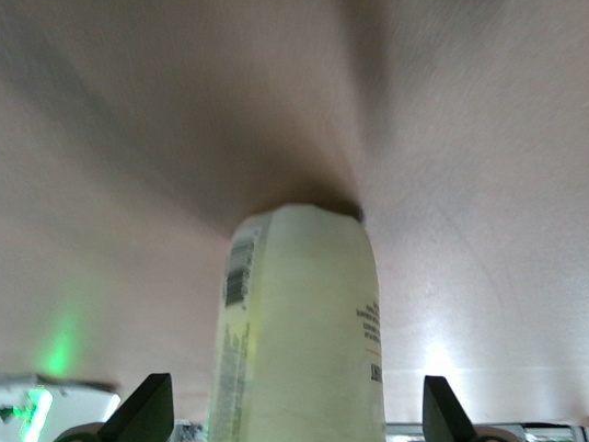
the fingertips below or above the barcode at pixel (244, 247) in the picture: below
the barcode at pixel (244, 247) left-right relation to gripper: left
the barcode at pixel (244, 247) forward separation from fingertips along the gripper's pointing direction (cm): 2.8
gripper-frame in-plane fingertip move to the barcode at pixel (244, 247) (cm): 2.5 left, then 5.6 up
